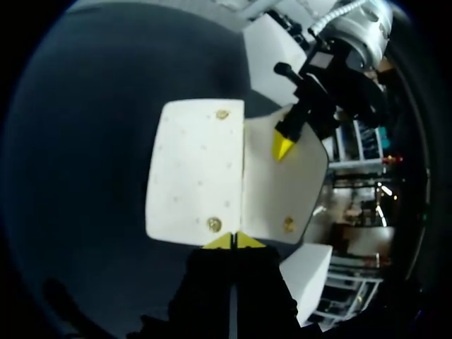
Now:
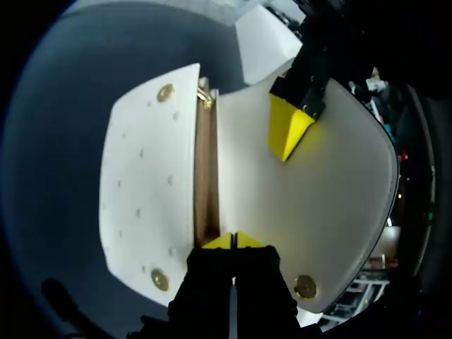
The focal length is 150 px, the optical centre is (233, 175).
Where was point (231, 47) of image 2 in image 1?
[239, 55]
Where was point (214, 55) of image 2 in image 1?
[225, 63]
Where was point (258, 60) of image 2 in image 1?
[264, 69]
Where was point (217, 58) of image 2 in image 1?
[228, 67]
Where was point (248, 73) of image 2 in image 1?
[254, 81]
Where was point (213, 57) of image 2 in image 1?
[225, 65]
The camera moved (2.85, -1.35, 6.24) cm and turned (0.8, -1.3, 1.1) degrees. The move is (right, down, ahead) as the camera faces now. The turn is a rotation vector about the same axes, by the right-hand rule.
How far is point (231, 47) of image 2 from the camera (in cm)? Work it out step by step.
In image 1: (239, 55)
Lens distortion: too large to triangulate
Depth by eye: about 32.8 cm
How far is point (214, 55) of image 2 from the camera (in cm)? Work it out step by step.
In image 1: (225, 63)
Lens distortion: too large to triangulate
Depth by eye: about 28.5 cm
